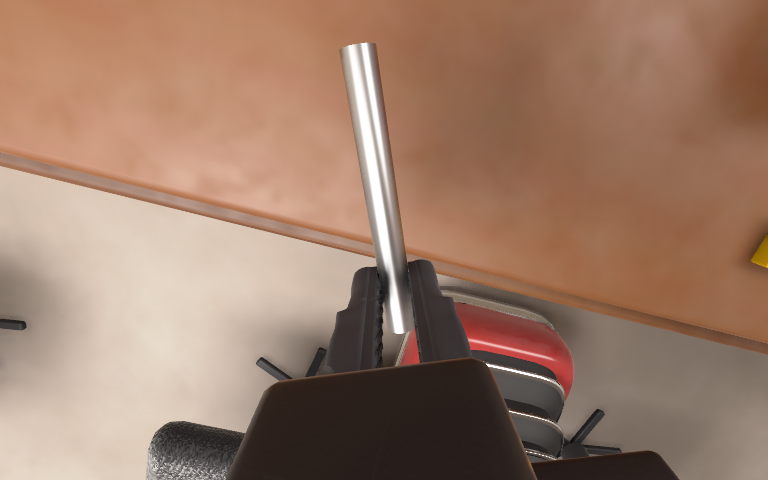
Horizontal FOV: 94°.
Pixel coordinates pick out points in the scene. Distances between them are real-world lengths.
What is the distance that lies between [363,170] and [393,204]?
18 millimetres

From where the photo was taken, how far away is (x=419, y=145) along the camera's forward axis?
9.29 inches

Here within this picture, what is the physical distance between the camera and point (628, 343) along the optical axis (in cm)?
117.9

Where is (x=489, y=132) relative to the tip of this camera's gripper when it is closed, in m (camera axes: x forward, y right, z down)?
(0.066, 0.064, -0.088)

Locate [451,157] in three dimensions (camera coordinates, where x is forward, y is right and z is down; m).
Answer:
(0.239, 0.045, -0.055)

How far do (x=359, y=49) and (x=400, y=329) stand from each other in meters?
0.116

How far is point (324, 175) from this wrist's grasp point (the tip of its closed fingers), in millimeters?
108

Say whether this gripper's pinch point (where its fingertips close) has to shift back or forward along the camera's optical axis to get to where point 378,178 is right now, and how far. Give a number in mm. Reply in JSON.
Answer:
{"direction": "back", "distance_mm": 26}

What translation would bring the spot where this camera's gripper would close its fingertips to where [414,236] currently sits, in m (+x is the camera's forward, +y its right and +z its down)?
(0.089, 0.017, -0.021)

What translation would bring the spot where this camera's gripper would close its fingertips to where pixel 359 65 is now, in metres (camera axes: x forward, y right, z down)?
(-0.039, -0.014, -0.081)

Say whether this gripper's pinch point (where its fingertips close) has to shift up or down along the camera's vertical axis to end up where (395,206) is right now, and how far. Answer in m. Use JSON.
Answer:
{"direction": "up", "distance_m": 0.032}

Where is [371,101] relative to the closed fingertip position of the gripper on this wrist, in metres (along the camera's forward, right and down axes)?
(-0.035, -0.010, -0.070)

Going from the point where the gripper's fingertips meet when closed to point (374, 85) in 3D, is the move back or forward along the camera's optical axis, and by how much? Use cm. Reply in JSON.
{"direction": "back", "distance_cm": 3.6}

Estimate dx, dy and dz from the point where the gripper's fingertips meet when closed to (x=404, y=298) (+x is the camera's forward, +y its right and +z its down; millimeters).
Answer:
(-7, 4, 8)

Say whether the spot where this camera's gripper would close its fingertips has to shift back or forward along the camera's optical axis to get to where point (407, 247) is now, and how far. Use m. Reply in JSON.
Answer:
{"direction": "forward", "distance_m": 0.093}

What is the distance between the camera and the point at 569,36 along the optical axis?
0.706 ft

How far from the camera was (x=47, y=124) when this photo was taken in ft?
0.762

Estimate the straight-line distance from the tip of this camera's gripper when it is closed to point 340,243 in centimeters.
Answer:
11.5

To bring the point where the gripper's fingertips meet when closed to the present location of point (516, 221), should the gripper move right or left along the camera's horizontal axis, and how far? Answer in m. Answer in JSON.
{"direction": "right", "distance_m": 0.088}
